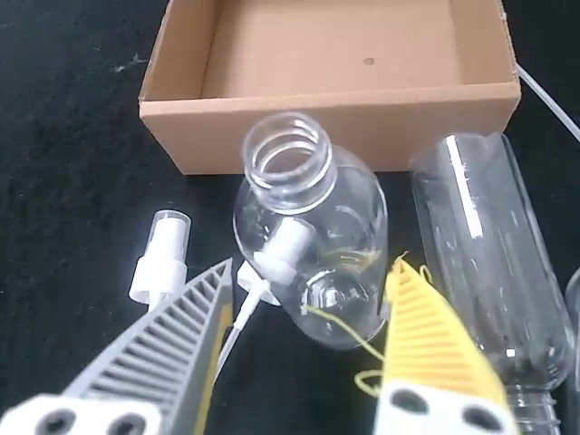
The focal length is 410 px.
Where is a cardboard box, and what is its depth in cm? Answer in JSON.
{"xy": [393, 74], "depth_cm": 24.2}
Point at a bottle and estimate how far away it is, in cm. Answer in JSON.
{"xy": [488, 262], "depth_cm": 14.5}
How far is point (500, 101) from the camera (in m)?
0.16
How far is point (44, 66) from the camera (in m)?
0.32
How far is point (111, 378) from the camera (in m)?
0.08
